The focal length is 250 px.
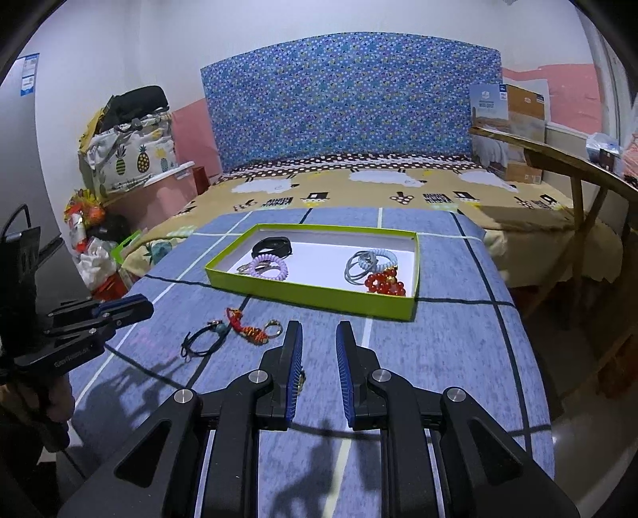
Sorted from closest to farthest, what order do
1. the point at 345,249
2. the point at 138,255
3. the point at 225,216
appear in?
the point at 345,249
the point at 225,216
the point at 138,255

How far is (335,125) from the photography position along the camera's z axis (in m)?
1.305

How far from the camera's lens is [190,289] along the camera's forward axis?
0.345 m

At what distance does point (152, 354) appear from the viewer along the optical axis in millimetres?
236

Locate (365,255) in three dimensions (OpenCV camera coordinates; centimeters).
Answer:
(6.6, -1.6, 33.5)

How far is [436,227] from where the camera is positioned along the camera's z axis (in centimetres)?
41.2

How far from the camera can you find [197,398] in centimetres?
6.4

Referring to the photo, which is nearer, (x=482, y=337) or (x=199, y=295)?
(x=482, y=337)

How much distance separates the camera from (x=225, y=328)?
262 mm

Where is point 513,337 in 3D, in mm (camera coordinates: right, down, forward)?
(213, 77, 196)

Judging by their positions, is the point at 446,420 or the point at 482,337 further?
the point at 482,337

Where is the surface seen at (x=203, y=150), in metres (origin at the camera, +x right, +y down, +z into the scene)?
(-0.810, -0.833, 1.463)

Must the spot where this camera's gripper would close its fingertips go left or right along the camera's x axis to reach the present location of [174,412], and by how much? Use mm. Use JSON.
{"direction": "left", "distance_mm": 44}

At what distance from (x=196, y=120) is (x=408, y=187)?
4.855 ft

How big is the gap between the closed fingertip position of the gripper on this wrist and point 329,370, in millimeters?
102

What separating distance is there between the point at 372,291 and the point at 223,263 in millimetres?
229

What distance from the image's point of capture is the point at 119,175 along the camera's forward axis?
0.842 meters

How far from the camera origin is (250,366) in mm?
222

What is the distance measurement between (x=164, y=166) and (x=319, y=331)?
4.029 feet

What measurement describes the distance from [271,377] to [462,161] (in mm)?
1584

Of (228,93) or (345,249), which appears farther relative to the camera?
(228,93)

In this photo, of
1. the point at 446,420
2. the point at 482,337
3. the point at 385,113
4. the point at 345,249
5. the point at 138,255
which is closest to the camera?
the point at 446,420

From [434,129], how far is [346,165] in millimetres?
626

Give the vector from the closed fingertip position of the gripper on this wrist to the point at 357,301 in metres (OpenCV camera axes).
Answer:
(0.041, -0.001, 0.126)

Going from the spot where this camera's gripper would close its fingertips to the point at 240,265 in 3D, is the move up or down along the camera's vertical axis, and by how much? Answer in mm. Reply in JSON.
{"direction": "up", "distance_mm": 39}

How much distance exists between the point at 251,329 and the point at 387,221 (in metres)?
0.325

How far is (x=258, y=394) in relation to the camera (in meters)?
0.070
